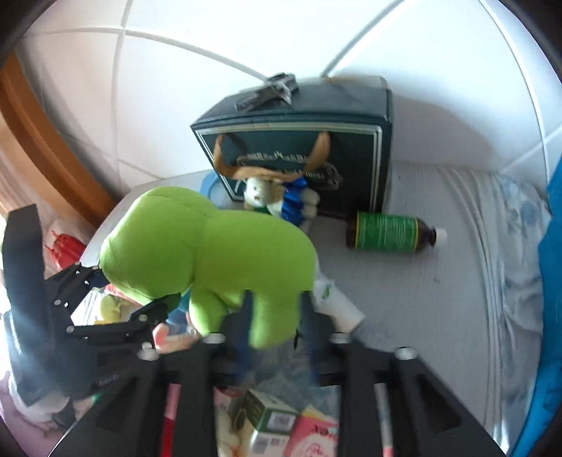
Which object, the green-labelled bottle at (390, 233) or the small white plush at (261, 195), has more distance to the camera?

That would be the small white plush.

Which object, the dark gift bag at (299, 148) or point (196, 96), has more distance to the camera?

That would be point (196, 96).

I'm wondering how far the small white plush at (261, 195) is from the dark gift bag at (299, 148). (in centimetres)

Somewhere around 9 cm.

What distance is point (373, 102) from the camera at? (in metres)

I'd estimate 0.17 m.

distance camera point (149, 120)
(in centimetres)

Point (149, 120) sits about 38 cm away.

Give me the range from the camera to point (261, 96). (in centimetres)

Its depth is about 21 cm.

